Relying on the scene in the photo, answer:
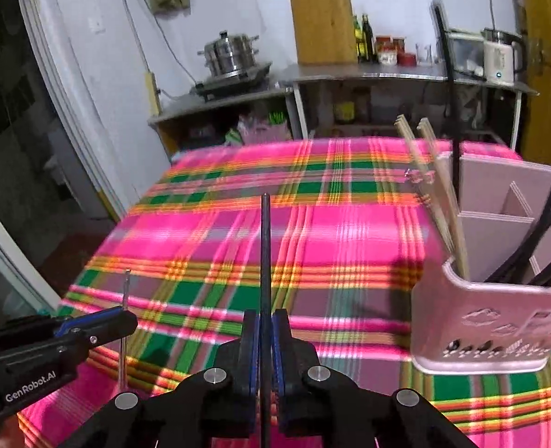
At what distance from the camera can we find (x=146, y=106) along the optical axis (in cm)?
125.1

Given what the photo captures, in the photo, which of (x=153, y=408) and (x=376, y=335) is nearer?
(x=153, y=408)

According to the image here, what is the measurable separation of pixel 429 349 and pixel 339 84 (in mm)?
1421

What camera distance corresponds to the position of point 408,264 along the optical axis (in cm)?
27.8

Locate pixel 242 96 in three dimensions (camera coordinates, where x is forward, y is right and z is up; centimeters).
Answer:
(113.6, -13.6, 55.1)

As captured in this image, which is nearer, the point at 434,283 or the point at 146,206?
the point at 434,283

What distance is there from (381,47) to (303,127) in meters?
0.642

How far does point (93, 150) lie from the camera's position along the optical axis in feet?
3.535

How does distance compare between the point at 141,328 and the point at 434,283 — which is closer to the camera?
the point at 434,283

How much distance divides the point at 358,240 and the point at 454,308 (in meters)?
0.182

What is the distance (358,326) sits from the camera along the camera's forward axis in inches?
9.35

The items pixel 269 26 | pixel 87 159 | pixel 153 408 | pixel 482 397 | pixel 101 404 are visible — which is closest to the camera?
pixel 153 408

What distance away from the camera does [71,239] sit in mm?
1922

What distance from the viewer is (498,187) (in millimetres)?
172

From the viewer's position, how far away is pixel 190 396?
64 mm

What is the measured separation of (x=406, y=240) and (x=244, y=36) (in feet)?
4.241

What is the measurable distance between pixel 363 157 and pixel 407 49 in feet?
3.962

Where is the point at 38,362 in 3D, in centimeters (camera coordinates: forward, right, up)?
(9.0, -11.5, -6.5)

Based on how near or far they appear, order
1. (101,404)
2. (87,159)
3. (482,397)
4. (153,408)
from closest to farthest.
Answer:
(153,408) < (482,397) < (101,404) < (87,159)

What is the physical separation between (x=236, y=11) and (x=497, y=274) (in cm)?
170.8

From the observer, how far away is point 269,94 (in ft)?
3.645

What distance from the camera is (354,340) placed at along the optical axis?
0.746 feet

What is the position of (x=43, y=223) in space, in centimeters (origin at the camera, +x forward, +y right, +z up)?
(225.3, -240.6, 6.7)
